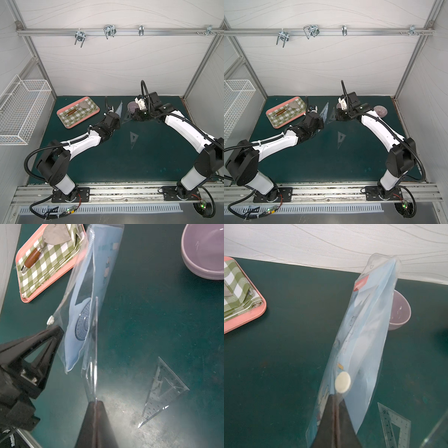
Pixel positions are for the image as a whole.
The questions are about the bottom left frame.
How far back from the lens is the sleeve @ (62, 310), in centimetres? I'd estimate 16.9 centimetres.
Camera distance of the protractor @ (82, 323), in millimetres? Roughly 197 millimetres.
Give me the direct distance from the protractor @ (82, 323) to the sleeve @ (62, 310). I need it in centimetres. Estimated: 3.6 centimetres.
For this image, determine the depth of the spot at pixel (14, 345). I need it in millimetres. It's 142 millimetres away.
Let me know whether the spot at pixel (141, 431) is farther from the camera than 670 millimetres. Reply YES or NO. NO
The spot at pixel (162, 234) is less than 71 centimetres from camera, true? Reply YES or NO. YES
